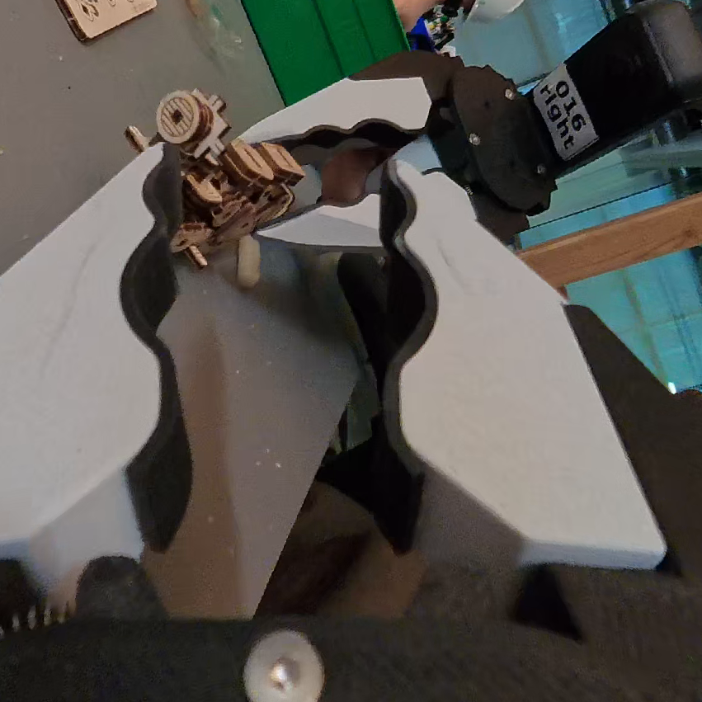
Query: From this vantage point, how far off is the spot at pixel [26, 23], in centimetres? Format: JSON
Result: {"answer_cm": 17.4}
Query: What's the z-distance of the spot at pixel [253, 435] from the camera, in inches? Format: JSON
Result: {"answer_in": 10.2}
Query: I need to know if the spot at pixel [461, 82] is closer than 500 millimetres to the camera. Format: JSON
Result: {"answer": true}
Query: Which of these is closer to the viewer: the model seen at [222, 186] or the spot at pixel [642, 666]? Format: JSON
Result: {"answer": "spot at pixel [642, 666]"}
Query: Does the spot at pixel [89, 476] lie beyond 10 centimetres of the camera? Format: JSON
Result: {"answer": false}
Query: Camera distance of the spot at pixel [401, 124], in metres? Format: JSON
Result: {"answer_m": 0.271}
